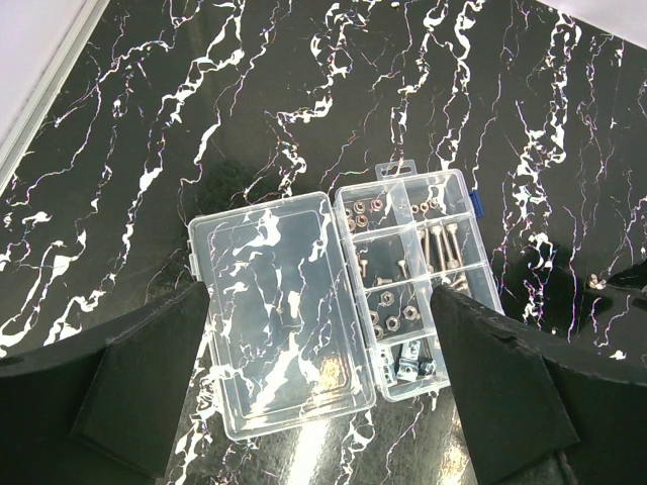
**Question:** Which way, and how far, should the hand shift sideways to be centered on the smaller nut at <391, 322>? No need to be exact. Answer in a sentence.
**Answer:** Lining my fingers up with the smaller nut at <391, 322> takes a sideways move of 67 millimetres to the right.

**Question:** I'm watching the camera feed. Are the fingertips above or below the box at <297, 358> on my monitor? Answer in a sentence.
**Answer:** The fingertips appear above the box at <297, 358> in the photo.

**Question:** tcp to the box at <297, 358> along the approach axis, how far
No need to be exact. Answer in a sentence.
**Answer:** The gripper's remaining advance to be level with the box is 78 millimetres.

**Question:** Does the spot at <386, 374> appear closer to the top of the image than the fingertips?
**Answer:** No.

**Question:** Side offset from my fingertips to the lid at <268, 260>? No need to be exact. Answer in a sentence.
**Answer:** The horizontal offset in the image from the tool tip to the lid is 54 millimetres to the left.

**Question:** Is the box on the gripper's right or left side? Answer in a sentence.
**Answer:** To line up with the box, the gripper must shift left.

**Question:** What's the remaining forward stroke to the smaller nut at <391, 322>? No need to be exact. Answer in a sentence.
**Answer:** Along the tool axis, the smaller nut at <391, 322> sits beyond the tool tip by 114 millimetres.

